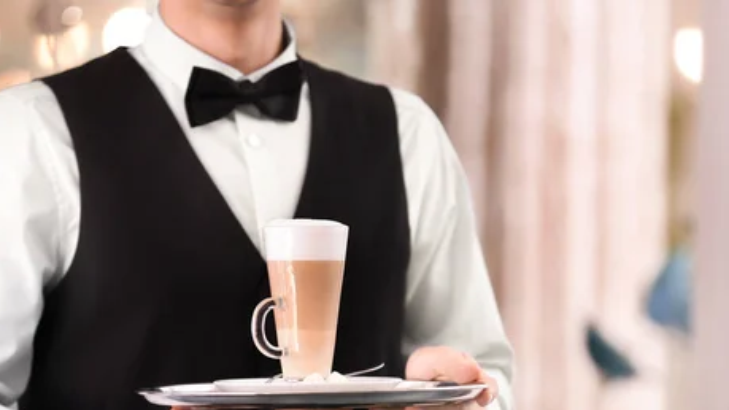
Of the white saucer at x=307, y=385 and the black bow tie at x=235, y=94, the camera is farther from the black bow tie.
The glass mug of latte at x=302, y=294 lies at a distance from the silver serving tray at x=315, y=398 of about 0.7 feet.
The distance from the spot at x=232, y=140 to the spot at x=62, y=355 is 1.0 feet.
